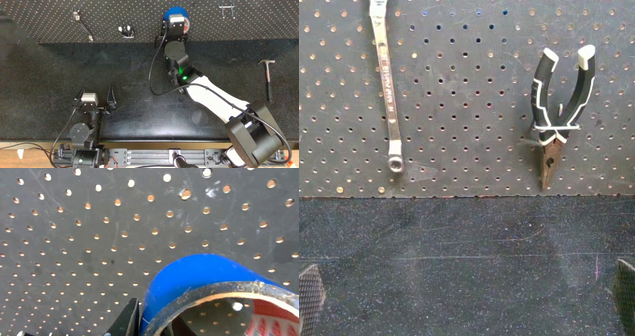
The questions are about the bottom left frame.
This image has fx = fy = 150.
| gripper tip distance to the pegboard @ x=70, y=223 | 103 millimetres |
